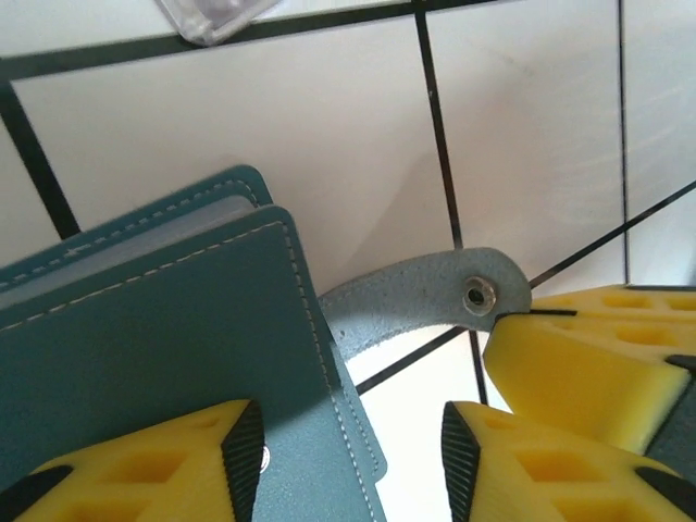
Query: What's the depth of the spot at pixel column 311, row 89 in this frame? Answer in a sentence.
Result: It's roughly 0.106 m from the lens.
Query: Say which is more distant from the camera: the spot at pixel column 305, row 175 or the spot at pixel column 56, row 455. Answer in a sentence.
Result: The more distant is the spot at pixel column 305, row 175.
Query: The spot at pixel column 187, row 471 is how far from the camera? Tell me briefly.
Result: 0.063 m.
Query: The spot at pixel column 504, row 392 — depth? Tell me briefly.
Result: 0.099 m, roughly.
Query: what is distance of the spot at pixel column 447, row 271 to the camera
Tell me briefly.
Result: Somewhere near 0.108 m.
